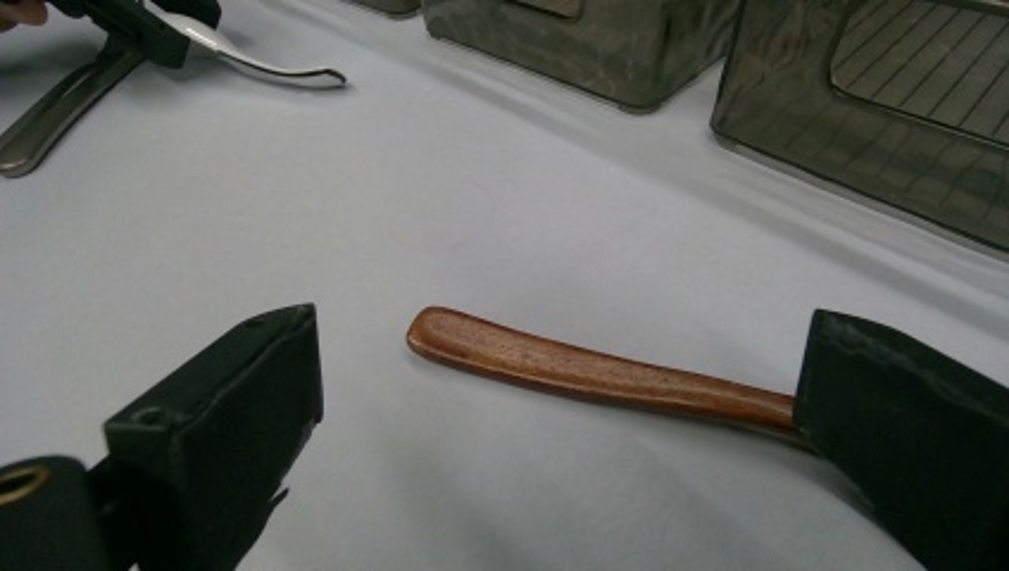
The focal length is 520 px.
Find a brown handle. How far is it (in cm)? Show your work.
Pixel: (465, 341)
Edges: (597, 400), (609, 356)
Apparent size = √((609 − 597)² + (400 − 356)²) = 46 px
Actual size ≈ 1.2 cm
Depth = focal length × actual size ÷ apparent size = 520 × 1.2 ÷ 46 = 13.6 cm
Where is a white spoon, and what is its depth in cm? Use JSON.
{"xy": [320, 77], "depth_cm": 27.0}
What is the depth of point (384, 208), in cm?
19.5
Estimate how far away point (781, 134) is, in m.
0.179
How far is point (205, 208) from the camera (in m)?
0.207
